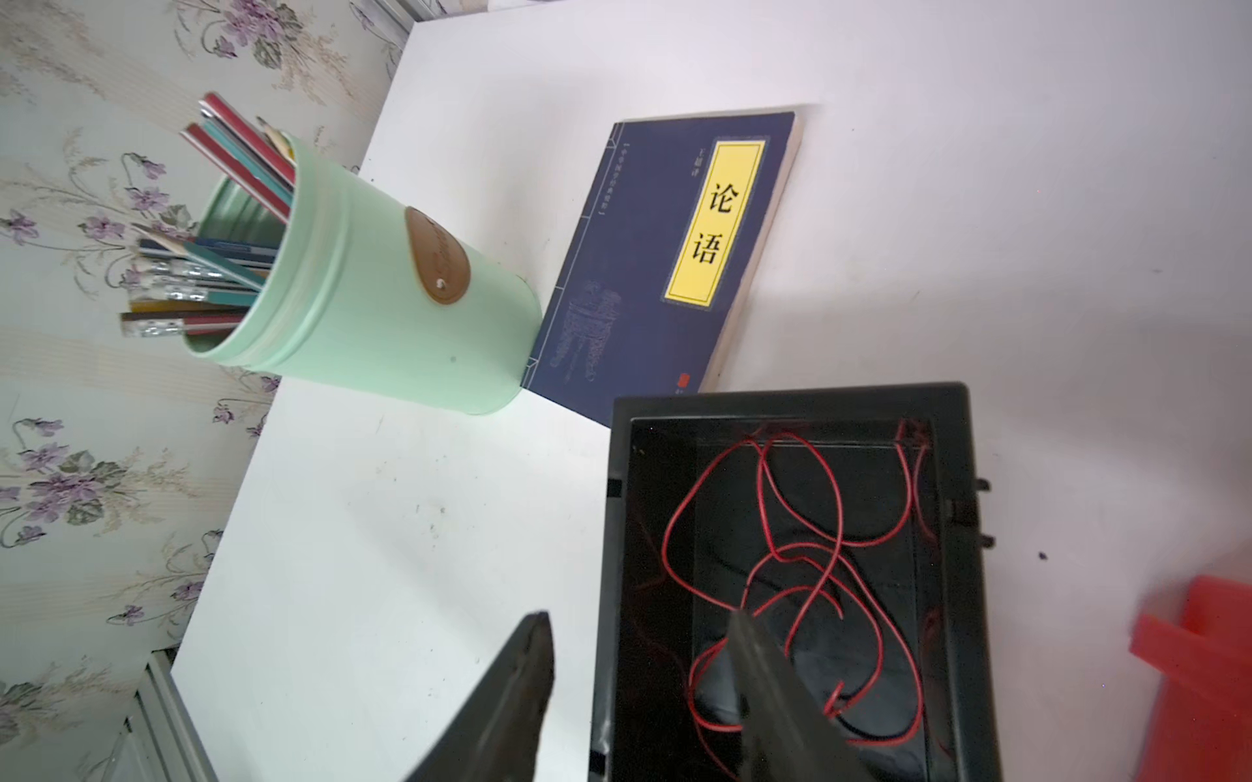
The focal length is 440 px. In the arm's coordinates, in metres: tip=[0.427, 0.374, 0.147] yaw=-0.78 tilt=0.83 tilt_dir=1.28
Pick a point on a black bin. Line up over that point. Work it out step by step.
Black bin: pixel (641, 672)
Where the gripper would land: (761, 566)
Offset right in the picture ≈ -0.038 m
Offset up in the picture ≈ -0.033 m
Picture right, in the arm's axes = (cos(yaw), sin(yaw)) = (cos(-0.78), sin(-0.78)) = (0.711, -0.703)
Picture up, in the arm's axes = (-sin(yaw), cos(yaw)) = (0.703, 0.711)
Move = offset right * picture right + offset up * picture up = -0.038 * (0.711, -0.703) + (-0.033) * (0.703, 0.711) = (-0.050, 0.003) m
New position = tip + move = (0.427, 0.374) + (-0.050, 0.003) = (0.377, 0.377) m
Length of the move = sqrt((-0.050)^2 + 0.003^2) = 0.050 m
Lined up before moving (within 0.02 m)? 0.050 >= 0.02, so no
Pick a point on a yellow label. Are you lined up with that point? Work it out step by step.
Yellow label: pixel (706, 248)
Where the gripper would land: (761, 566)
Offset right in the picture ≈ -0.018 m
Offset up in the picture ≈ 0.159 m
Picture right, in the arm's axes = (cos(yaw), sin(yaw)) = (cos(-0.78), sin(-0.78)) = (0.711, -0.703)
Picture up, in the arm's axes = (-sin(yaw), cos(yaw)) = (0.703, 0.711)
Move = offset right * picture right + offset up * picture up = -0.018 * (0.711, -0.703) + 0.159 * (0.703, 0.711) = (0.099, 0.126) m
New position = tip + move = (0.427, 0.374) + (0.099, 0.126) = (0.526, 0.500) m
Length of the move = sqrt(0.099^2 + 0.126^2) = 0.160 m
Lined up (within 0.02 m)? 0.160 >= 0.02, so no
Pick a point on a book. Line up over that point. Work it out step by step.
Book: pixel (662, 256)
Where the gripper would land: (761, 566)
Offset right in the picture ≈ -0.047 m
Offset up in the picture ≈ 0.162 m
Picture right, in the arm's axes = (cos(yaw), sin(yaw)) = (cos(-0.78), sin(-0.78)) = (0.711, -0.703)
Picture up, in the arm's axes = (-sin(yaw), cos(yaw)) = (0.703, 0.711)
Move = offset right * picture right + offset up * picture up = -0.047 * (0.711, -0.703) + 0.162 * (0.703, 0.711) = (0.080, 0.148) m
New position = tip + move = (0.427, 0.374) + (0.080, 0.148) = (0.507, 0.522) m
Length of the move = sqrt(0.080^2 + 0.148^2) = 0.168 m
Lined up before moving (within 0.02 m)? 0.168 >= 0.02, so no
